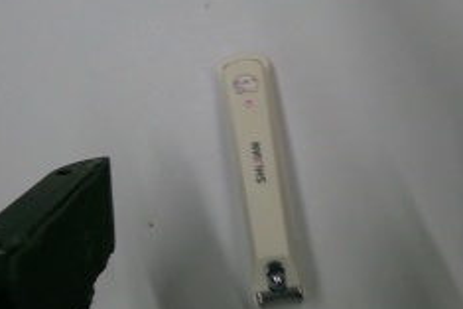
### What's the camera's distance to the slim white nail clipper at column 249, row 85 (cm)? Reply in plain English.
The estimated depth of the slim white nail clipper at column 249, row 85 from the camera is 12.4 cm.

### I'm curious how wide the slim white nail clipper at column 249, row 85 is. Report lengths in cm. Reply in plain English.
The real-world width of the slim white nail clipper at column 249, row 85 is close to 1.1 cm.

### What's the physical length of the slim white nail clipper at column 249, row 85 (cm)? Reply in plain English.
The actual length of the slim white nail clipper at column 249, row 85 is close to 6.9 cm.

